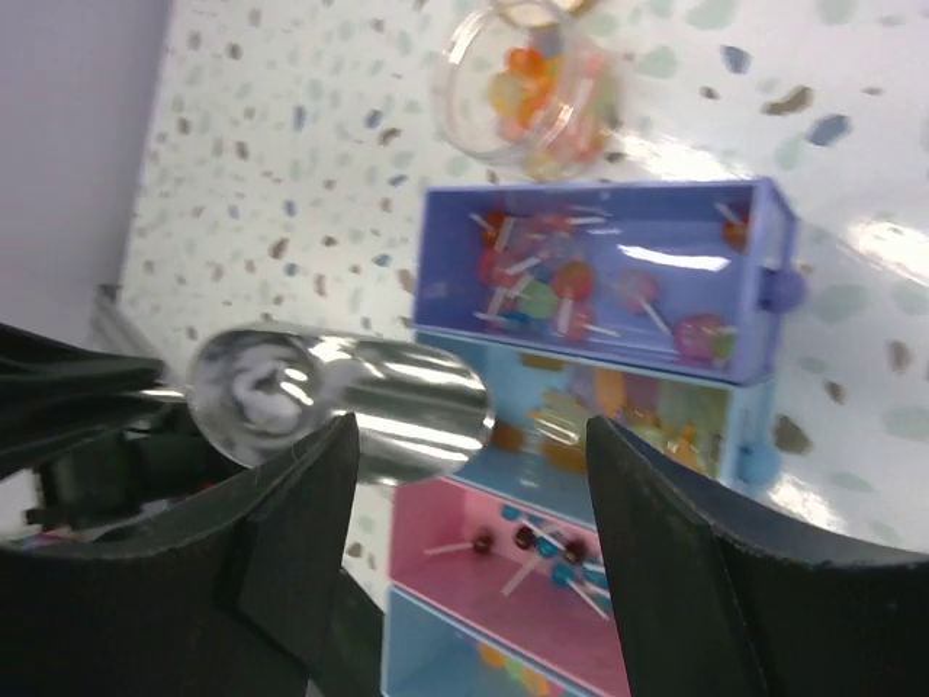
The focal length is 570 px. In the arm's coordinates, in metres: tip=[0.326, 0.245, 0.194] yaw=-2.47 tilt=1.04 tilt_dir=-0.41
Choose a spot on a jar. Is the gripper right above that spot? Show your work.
Jar: at (529, 80)
Where the gripper would land: (690, 391)
Error right in the image ≈ -0.077 m
Error up in the image ≈ 0.167 m
Image right, in the arm's axes = (cos(yaw), sin(yaw)) = (cos(-2.47), sin(-2.47)) = (-0.783, -0.622)
Image up, in the arm's axes = (-sin(yaw), cos(yaw)) = (0.622, -0.783)
Move = error right · image right + error up · image up = -0.077 · (-0.783, -0.622) + 0.167 · (0.622, -0.783) = (0.164, -0.083) m
Goal = tip + move = (0.326, 0.245) + (0.164, -0.083) = (0.490, 0.162) m
Length of the move = √(0.164² + (-0.083)²) = 0.184 m
Lined up (within 0.02 m)? 0.184 ≥ 0.02, so no
